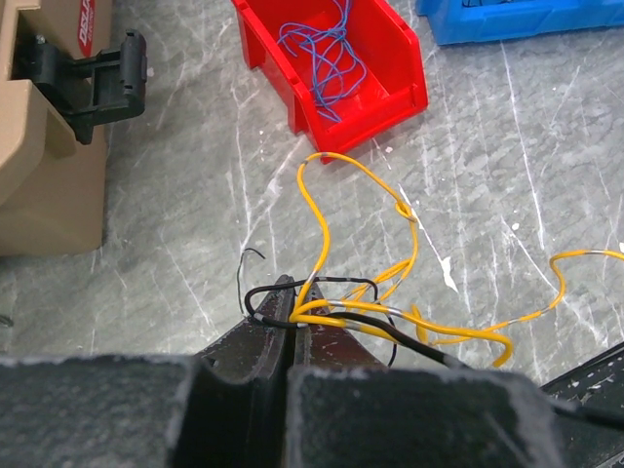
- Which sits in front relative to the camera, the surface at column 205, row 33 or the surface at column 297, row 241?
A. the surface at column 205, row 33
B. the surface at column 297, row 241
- B
